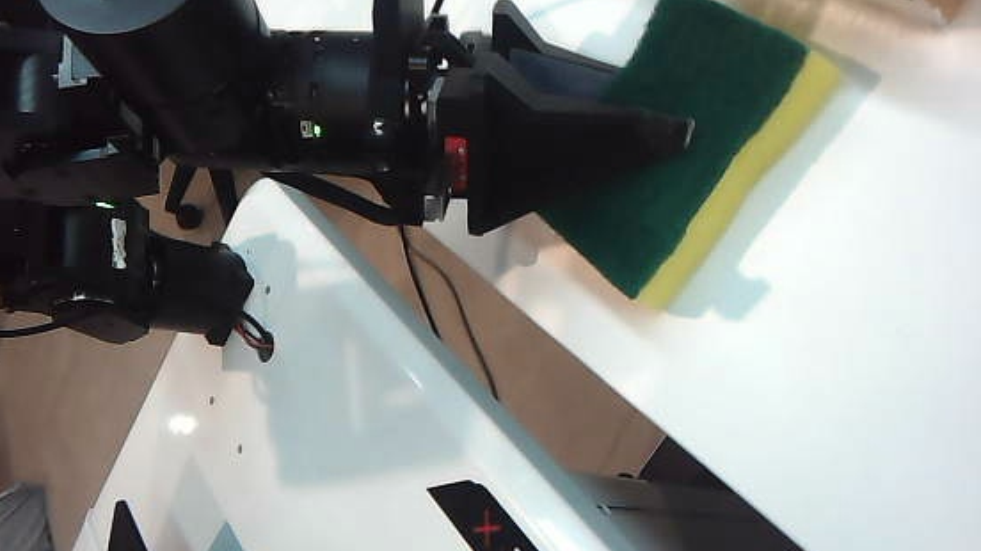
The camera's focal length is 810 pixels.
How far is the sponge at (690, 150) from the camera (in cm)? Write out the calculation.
Real span ≈ 10.2 cm
Endpoints: (616, 286), (760, 22)
Span in pixels = √((760 - 616)² + (286 - 22)²) = 301 px
Depth = focal length · real span / span in pixels = 810 · 10.2 / 301 = 27.4 cm
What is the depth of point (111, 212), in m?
0.45
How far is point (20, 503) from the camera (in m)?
2.98
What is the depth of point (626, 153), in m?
0.29
